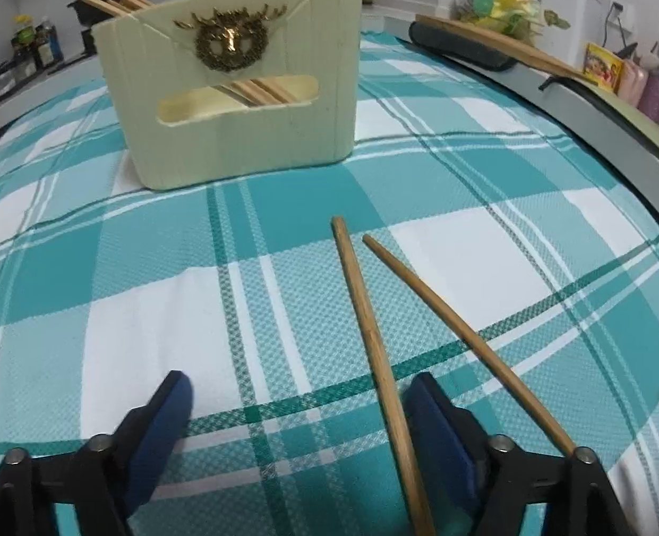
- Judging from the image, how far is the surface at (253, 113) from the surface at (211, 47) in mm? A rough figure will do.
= 49
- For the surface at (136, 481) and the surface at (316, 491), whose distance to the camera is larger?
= surface at (316, 491)
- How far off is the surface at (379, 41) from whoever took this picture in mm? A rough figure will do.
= 559
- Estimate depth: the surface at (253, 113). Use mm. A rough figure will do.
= 175
